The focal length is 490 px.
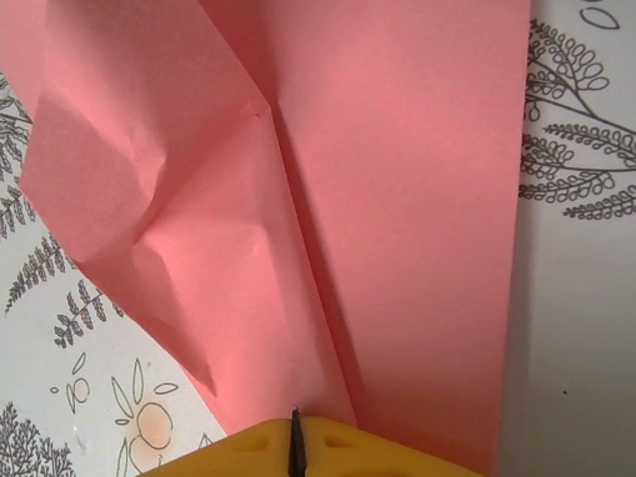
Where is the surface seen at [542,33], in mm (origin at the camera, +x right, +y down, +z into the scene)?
(37, -34, 83)

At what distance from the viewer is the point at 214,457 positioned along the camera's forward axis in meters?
0.071

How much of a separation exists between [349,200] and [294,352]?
30mm

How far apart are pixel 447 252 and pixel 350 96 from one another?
3.4cm

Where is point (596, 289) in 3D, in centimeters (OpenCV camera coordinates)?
(4.3, 0.8, 7.7)

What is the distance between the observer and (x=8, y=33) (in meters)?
0.125

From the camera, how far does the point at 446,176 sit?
0.084 metres

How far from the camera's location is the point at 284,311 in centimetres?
9.2

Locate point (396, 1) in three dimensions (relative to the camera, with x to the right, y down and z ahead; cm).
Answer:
(1.4, -4.2, 8.8)

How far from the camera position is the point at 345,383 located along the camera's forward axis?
0.294ft

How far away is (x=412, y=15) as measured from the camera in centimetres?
8.7

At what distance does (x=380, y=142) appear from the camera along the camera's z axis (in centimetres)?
8.9

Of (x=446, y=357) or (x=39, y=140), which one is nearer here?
(x=446, y=357)

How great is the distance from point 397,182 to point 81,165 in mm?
69

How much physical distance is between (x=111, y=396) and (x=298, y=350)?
0.054 m

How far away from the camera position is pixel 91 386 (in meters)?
0.117

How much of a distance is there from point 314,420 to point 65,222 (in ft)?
0.235

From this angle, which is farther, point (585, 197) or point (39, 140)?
point (39, 140)

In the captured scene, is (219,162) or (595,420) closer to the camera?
(595,420)

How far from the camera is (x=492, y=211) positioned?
0.081 m

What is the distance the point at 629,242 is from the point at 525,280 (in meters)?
0.016
